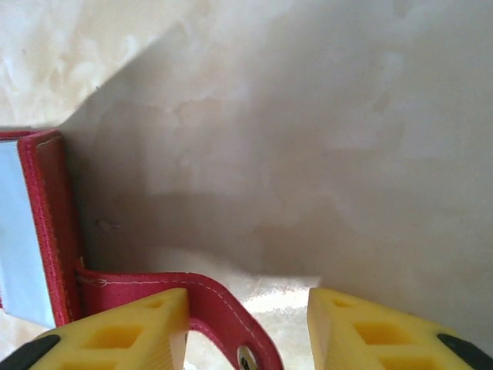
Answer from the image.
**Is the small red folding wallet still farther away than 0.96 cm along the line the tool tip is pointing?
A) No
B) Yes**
B

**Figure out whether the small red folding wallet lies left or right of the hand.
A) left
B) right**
A

